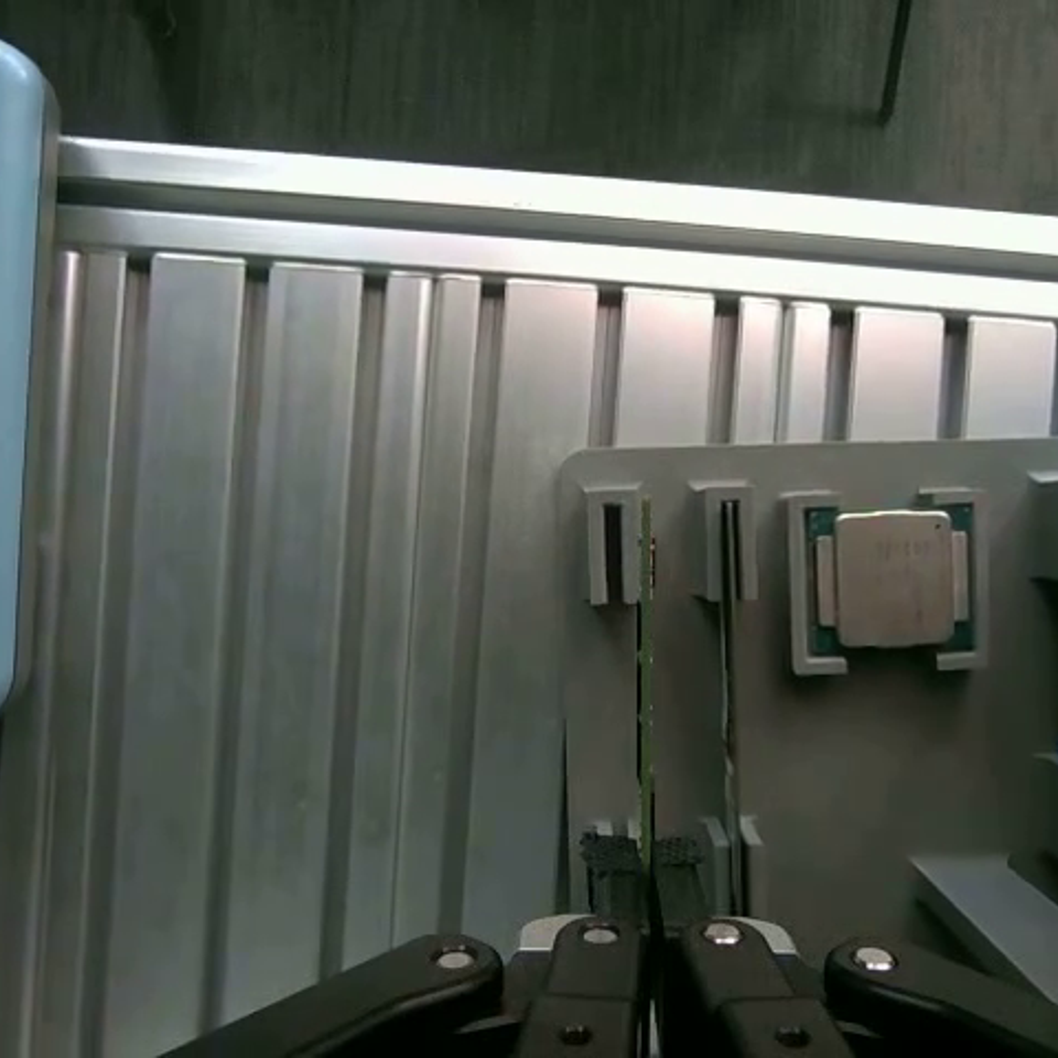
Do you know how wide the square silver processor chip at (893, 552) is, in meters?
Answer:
0.038 meters
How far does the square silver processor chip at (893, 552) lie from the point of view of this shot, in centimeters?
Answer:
27.9 centimeters
